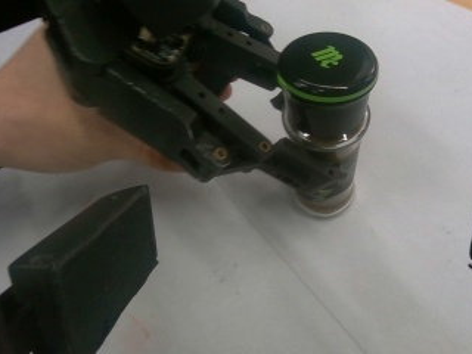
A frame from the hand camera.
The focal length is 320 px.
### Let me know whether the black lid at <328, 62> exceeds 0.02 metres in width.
Yes.

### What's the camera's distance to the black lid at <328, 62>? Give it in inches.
Approx. 5.0 inches.

